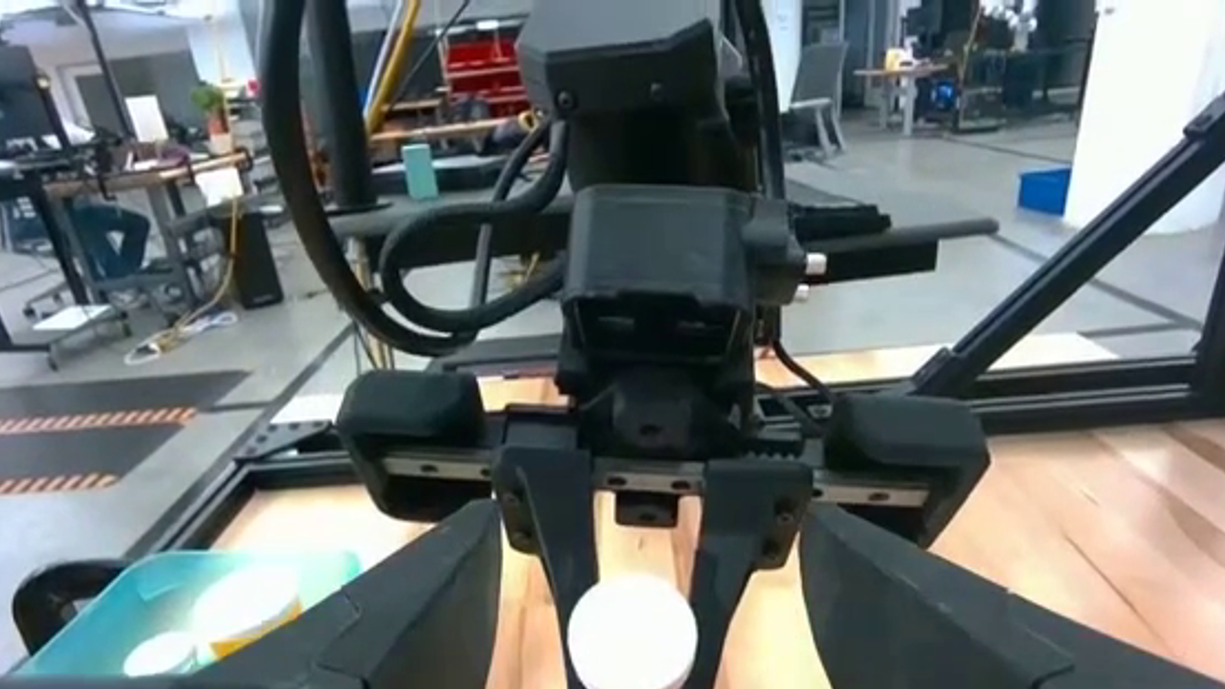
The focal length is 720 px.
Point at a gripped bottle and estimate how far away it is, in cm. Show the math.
Position in the image: (632, 661)
Edge pixels: (577, 674), (687, 674)
Apparent size = 687 - 577 = 110 px
Physical size ~ 2.2 cm
Depth = focal length * physical size / apparent size = 720 * 2.2 / 110 = 14.4 cm
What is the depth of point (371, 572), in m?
0.079
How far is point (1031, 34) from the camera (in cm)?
479.4
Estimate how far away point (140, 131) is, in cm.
371.7
